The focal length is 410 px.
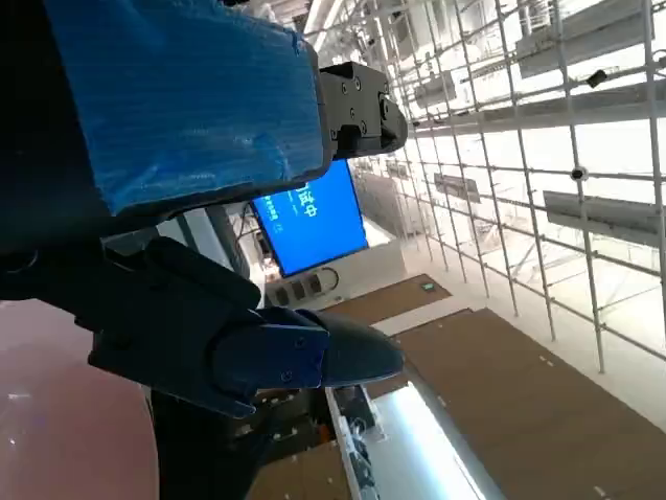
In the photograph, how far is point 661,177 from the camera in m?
2.565

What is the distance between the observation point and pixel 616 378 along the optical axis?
289.0cm

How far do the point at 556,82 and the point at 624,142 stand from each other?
0.686m

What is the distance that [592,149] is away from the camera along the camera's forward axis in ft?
9.907

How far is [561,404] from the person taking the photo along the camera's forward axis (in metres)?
2.663

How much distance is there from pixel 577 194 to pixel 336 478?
278.6cm

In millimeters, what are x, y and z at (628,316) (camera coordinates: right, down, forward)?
(2279, 512, 3128)

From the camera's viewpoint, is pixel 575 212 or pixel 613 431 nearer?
pixel 613 431

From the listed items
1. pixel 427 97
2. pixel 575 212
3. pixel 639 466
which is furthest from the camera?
pixel 427 97

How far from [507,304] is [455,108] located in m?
2.167

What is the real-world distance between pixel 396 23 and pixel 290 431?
4512mm

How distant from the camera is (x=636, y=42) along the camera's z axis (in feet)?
7.781

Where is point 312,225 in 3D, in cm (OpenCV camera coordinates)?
(-7.4, -8.7, 146.1)

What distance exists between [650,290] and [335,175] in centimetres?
274.8

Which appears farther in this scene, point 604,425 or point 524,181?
point 524,181

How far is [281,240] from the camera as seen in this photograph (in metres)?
1.449

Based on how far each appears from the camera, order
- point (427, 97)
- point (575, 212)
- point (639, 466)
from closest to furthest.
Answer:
point (639, 466), point (575, 212), point (427, 97)

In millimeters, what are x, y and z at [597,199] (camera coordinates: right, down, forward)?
(2011, -386, 3096)

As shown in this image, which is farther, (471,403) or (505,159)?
(505,159)

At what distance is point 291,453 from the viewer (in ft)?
9.112

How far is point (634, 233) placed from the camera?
114.54 inches

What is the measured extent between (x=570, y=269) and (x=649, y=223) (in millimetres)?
910

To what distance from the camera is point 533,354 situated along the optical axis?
3198 mm
